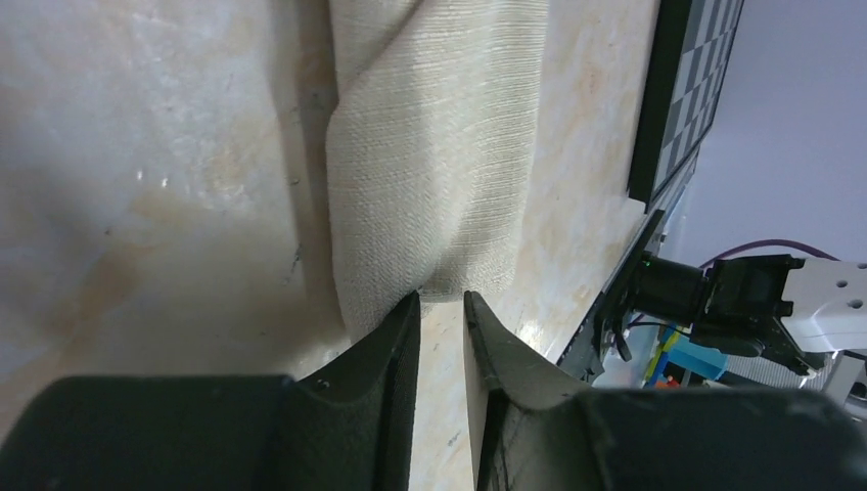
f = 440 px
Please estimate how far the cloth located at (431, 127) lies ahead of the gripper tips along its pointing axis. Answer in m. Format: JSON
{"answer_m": 0.019}

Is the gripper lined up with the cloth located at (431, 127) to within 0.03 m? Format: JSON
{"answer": false}

